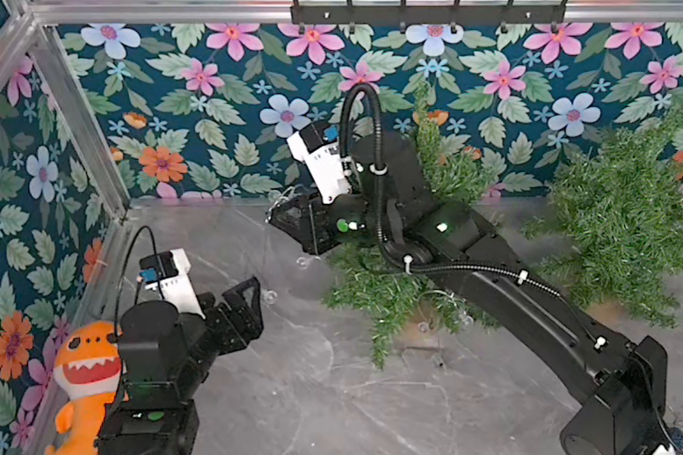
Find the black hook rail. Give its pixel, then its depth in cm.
(303, 15), 93.3 cm
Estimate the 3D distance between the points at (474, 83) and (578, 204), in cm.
29.7
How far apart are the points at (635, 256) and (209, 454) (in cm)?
66.5
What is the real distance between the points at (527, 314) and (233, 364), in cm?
56.6
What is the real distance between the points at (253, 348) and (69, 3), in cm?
58.6
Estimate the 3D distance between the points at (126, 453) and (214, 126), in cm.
69.6
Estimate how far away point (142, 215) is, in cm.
122.7
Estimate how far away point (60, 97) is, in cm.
105.4
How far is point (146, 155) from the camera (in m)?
1.186
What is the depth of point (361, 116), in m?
1.121
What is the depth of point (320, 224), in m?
0.737
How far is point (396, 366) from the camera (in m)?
1.008
